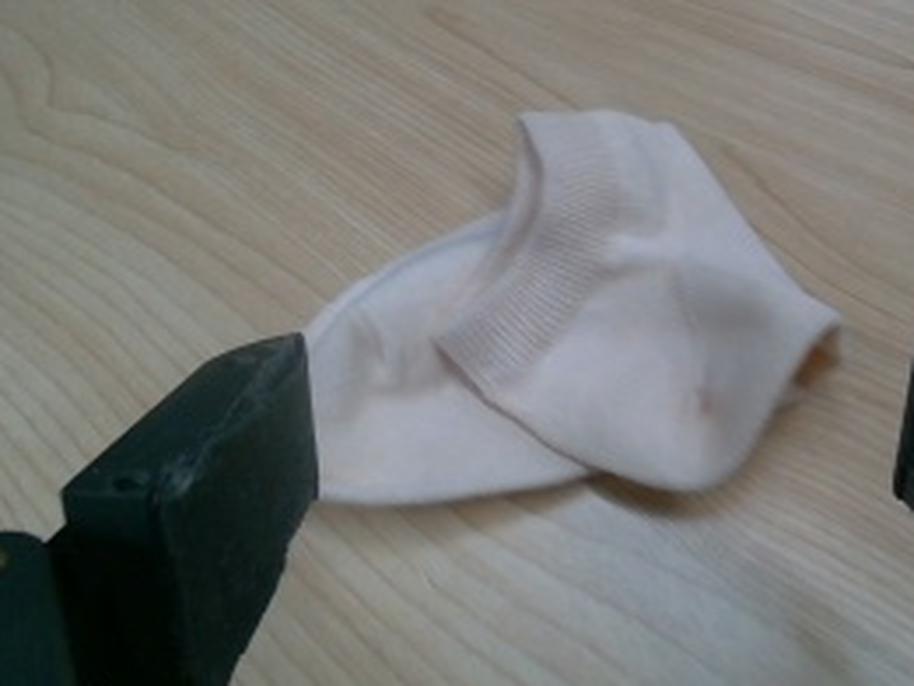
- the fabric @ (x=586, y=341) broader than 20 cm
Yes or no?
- No.
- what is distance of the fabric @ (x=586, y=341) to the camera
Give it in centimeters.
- Approximately 16.9 cm.
